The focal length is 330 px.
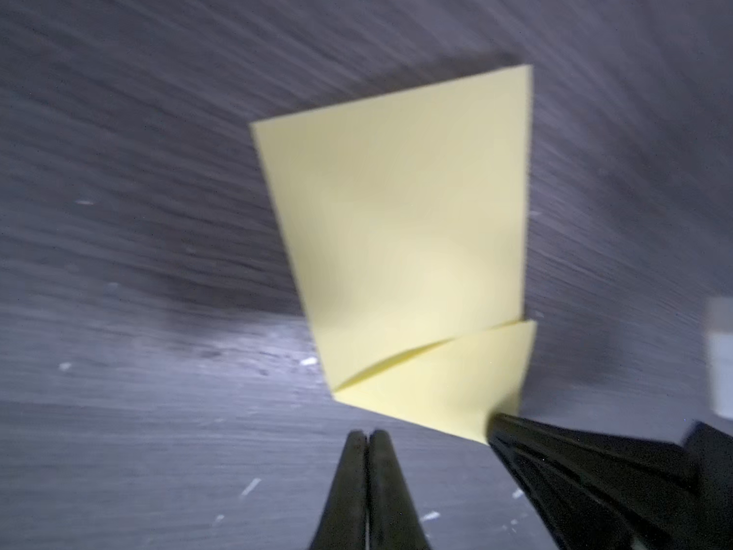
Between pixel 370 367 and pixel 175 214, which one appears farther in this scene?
pixel 370 367

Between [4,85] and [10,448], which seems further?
[10,448]

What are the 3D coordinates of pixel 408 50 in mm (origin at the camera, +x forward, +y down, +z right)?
(100, -65, 13)

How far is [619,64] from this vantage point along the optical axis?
13.3 centimetres

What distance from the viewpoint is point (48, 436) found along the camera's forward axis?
99 mm

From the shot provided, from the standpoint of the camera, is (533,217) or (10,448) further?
(533,217)

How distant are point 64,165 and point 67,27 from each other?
0.029 metres

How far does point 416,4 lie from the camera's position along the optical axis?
0.317 feet

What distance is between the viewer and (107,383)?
0.101m

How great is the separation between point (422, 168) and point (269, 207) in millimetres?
54

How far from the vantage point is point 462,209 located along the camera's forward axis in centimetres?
12.7

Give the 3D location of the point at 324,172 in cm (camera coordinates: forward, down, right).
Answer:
(10.4, -3.1, -1.3)

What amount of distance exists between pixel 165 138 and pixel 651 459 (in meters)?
0.207

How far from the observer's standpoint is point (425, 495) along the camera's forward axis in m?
0.185

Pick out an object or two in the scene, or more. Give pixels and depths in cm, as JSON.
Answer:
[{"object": "paper", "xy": [396, 221], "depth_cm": 11.9}]

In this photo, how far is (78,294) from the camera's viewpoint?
90 mm

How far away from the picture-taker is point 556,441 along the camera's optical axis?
15.6 cm

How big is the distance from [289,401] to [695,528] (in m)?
0.149
